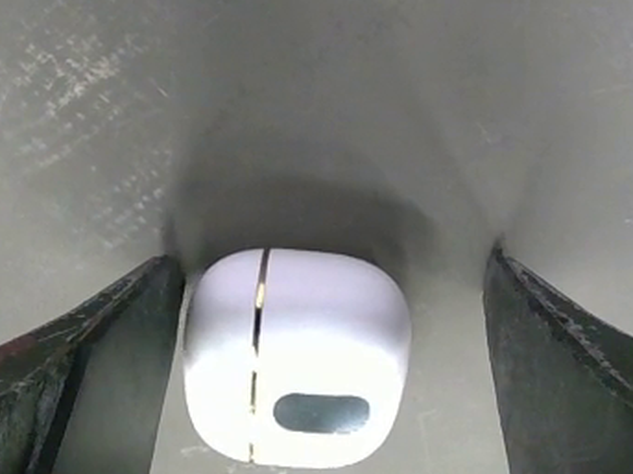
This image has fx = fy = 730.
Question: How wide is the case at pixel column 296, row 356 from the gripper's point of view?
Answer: 1.7 inches wide.

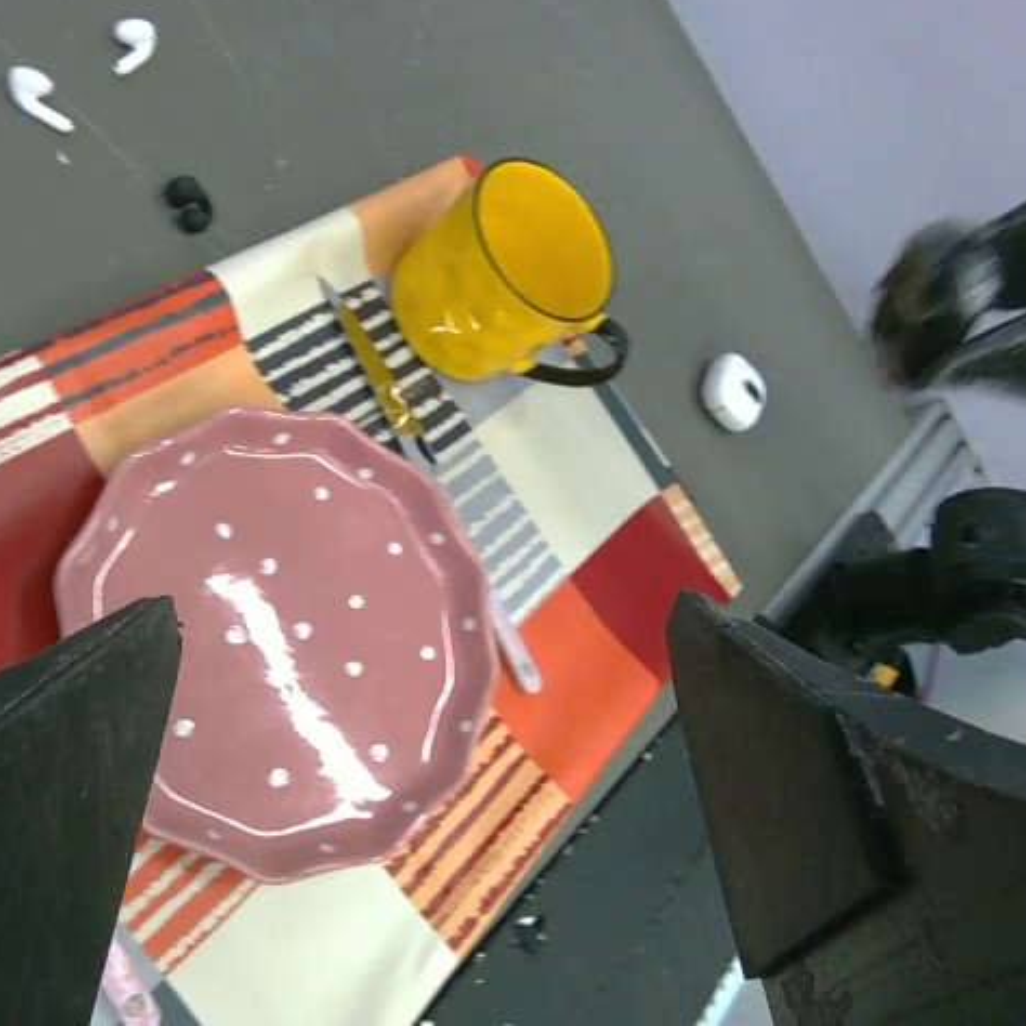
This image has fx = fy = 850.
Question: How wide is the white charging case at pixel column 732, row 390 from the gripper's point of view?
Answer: 2.1 inches wide.

